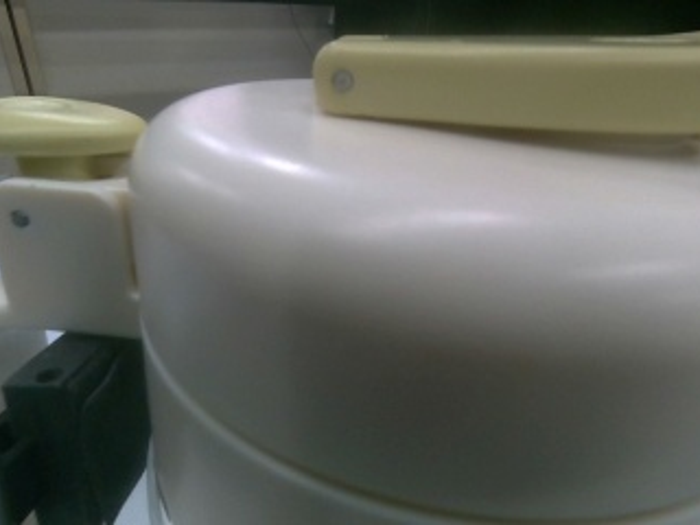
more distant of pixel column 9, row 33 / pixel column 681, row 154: Pixel column 9, row 33
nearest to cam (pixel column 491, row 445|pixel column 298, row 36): Pixel column 491, row 445
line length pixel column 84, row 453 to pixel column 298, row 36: 151.7 centimetres
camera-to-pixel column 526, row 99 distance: 5.7 centimetres
